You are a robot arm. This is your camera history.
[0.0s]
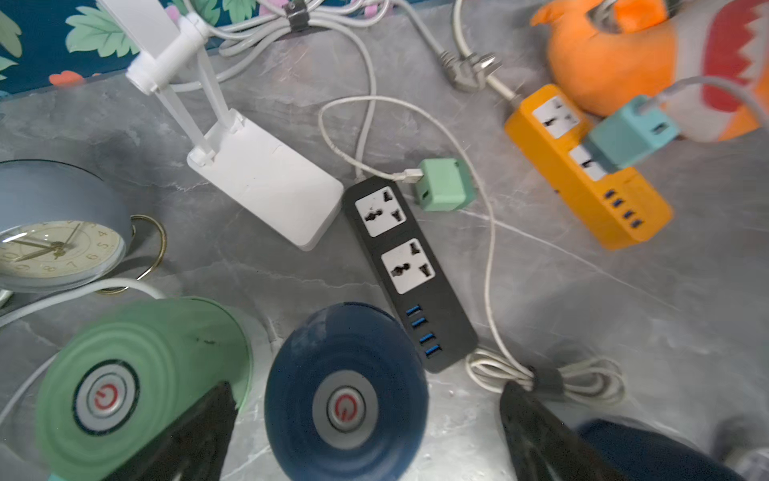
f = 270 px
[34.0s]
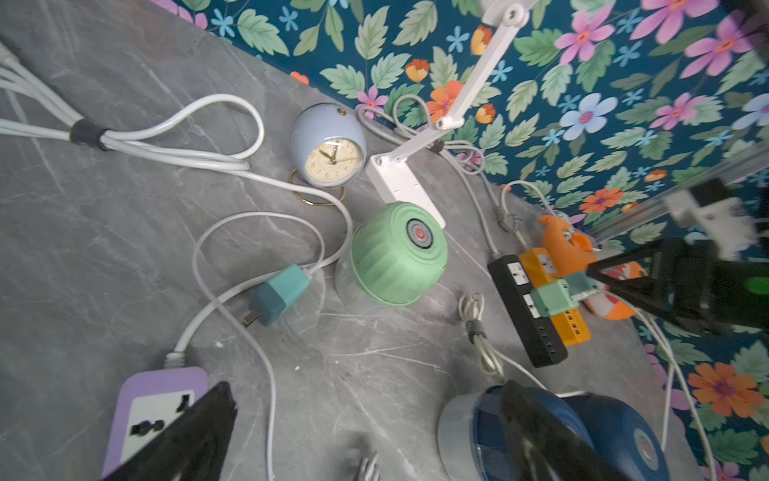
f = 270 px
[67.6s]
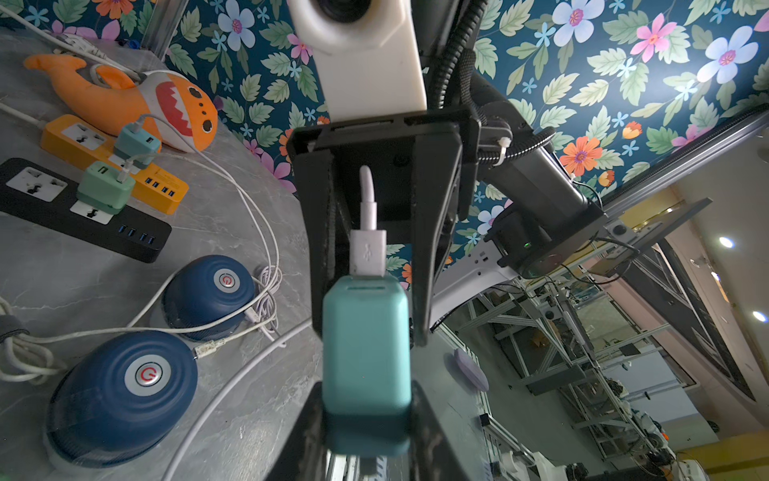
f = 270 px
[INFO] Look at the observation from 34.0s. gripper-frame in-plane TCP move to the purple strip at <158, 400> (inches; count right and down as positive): -5.4, 3.0
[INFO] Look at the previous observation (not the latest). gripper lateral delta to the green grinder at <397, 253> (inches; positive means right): 0.9
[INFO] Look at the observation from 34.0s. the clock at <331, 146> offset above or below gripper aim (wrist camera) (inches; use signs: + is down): -1.7
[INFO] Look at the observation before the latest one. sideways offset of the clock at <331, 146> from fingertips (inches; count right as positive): -1.8
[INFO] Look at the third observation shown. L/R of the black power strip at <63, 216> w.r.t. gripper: left
